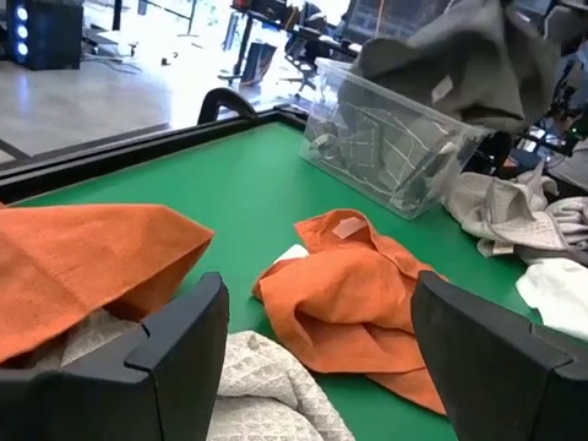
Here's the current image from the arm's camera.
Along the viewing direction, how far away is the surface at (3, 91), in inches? 105.8 inches
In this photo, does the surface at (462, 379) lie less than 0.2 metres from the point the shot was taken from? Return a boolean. true
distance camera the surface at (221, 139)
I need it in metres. 0.659 metres
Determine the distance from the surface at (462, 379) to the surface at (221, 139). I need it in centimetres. 62.2 centimetres
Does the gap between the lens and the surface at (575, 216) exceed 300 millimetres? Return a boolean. true
